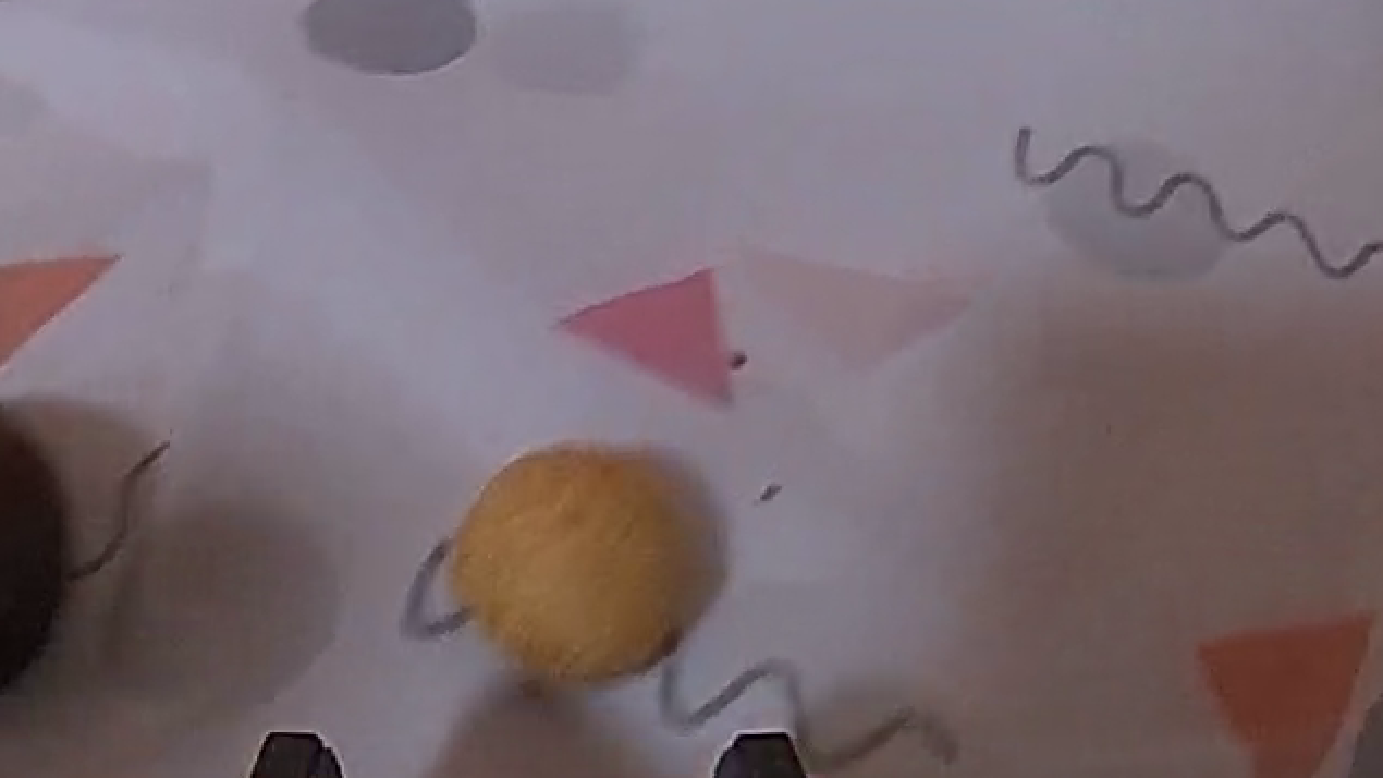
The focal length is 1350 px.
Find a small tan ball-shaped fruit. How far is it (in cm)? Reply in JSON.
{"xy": [571, 561], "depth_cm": 14.7}
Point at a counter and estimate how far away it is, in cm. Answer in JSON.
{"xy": [992, 245], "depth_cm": 19.2}
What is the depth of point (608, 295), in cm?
19.4
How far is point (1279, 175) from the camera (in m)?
0.195
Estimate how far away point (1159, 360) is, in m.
0.175
